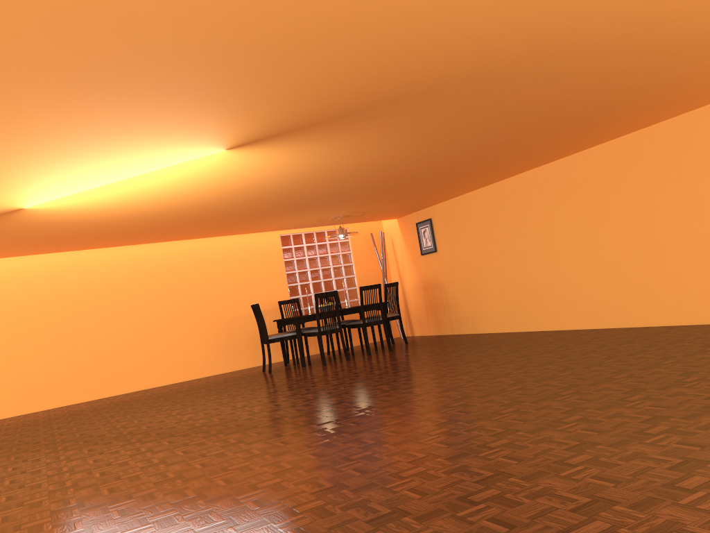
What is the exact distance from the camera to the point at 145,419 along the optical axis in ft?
16.0

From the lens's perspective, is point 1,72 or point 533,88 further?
point 533,88

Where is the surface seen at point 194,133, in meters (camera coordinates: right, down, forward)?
(-0.89, -0.73, 3.39)

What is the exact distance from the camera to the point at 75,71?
2.38 m

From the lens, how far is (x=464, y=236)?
761cm

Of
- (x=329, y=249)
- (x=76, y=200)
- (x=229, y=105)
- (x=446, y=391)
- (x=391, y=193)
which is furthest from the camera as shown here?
(x=329, y=249)

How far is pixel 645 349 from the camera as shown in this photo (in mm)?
4259

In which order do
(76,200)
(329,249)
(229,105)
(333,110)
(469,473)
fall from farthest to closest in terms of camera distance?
(329,249) > (76,200) > (333,110) > (229,105) > (469,473)

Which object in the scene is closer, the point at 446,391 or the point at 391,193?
the point at 446,391

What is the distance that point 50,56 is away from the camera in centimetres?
222

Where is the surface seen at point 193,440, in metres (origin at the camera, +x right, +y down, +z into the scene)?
(-0.96, 1.03, 3.65)

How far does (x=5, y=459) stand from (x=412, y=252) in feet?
18.9

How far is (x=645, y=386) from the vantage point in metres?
3.10

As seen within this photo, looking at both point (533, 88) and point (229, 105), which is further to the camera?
point (533, 88)

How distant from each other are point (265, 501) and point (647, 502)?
128 centimetres

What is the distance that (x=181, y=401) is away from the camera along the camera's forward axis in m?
5.67

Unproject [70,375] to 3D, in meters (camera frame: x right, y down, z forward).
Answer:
(-3.30, 1.26, 7.12)

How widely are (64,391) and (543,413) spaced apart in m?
5.99

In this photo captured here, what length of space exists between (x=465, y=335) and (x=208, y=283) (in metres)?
3.36

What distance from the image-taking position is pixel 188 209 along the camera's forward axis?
5557 mm

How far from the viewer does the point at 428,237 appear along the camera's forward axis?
27.1 ft

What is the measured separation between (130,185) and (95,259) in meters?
3.47

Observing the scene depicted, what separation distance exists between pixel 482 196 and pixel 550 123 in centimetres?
269
